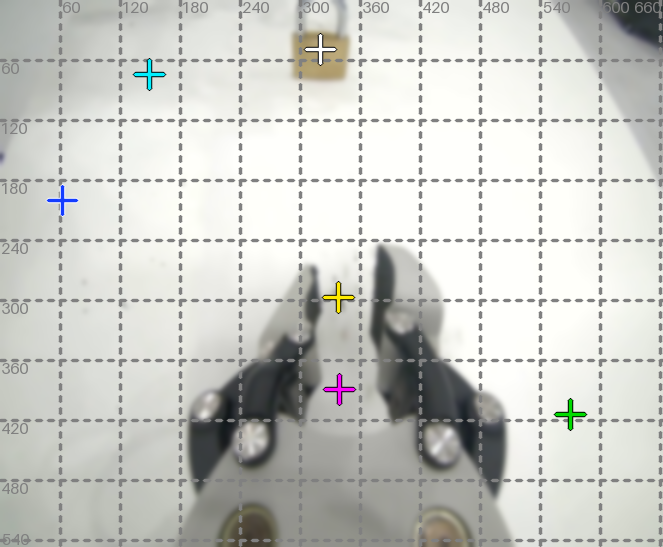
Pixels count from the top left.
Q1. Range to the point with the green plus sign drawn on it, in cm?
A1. 15.0 centimetres

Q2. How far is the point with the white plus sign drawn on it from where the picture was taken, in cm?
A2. 19.2 centimetres

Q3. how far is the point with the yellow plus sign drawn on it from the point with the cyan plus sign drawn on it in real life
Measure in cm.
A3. 24.7 centimetres

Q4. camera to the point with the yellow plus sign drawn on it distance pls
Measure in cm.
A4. 15.8 centimetres

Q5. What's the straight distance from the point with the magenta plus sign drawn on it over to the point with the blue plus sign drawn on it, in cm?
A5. 22.1 centimetres

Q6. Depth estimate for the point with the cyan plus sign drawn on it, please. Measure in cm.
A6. 20.3 centimetres

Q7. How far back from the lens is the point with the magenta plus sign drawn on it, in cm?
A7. 14.3 centimetres

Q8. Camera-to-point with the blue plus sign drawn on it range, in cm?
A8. 16.5 centimetres

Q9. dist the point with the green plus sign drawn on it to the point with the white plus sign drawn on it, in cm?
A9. 31.2 centimetres

